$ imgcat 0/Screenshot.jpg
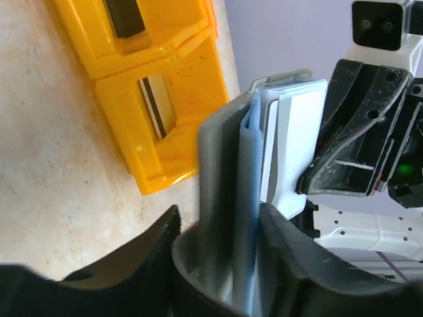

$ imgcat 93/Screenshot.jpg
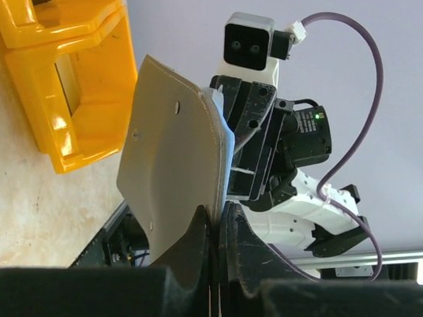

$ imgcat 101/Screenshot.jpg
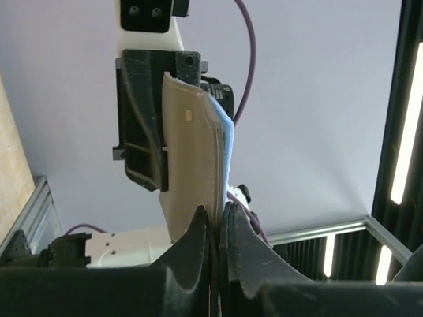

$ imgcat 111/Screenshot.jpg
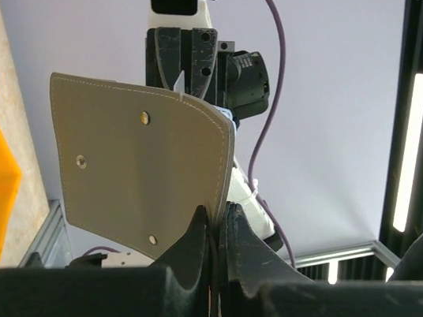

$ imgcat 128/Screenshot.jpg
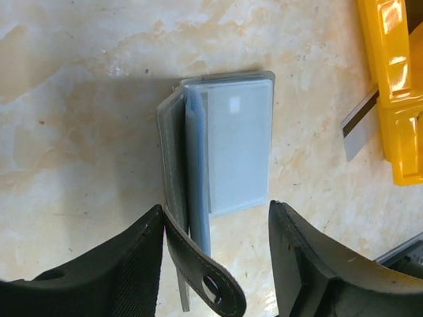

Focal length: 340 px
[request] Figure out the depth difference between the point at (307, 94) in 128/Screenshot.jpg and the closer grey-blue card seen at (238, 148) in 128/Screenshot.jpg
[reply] 0.058m
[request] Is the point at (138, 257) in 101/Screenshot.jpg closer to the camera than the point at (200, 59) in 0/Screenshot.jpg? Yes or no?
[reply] no
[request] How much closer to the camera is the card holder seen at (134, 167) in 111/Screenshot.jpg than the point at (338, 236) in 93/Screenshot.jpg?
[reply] 0.400m
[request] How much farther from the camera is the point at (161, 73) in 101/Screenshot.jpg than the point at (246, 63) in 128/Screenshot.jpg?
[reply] 0.045m
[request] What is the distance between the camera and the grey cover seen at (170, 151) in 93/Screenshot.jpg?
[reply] 0.180m
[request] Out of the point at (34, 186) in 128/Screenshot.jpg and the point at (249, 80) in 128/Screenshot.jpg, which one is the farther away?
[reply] the point at (249, 80) in 128/Screenshot.jpg
